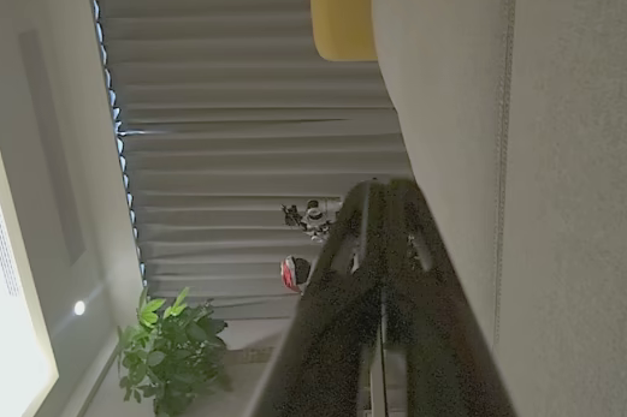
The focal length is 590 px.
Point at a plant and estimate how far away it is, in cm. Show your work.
Position in the image: (171, 346)
Opposite edges: (124, 393), (213, 317)
Span in pixels = sqrt((213 - 124)**2 + (393 - 317)**2) = 117 px
Physical span ~ 66.9 cm
Distance = focal length * physical span / span in pixels = 590 * 66.9 / 117 = 337.4 cm
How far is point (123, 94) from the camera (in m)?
3.897
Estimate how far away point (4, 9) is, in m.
3.225
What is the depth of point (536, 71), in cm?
34.4
